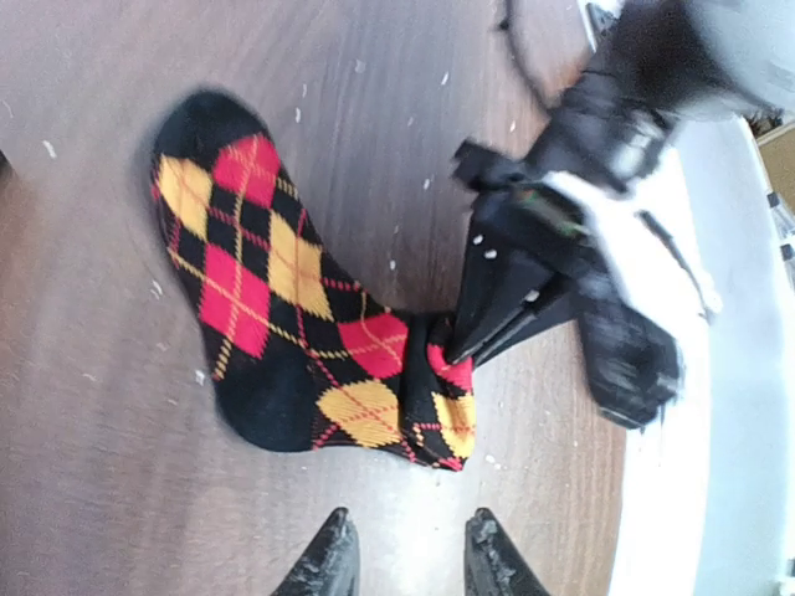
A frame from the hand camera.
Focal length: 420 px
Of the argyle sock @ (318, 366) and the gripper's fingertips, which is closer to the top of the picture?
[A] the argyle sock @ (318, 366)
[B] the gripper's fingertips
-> A
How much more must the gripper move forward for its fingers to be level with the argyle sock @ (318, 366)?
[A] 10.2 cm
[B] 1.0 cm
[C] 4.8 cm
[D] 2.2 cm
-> A
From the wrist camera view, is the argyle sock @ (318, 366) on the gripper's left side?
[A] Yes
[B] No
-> A
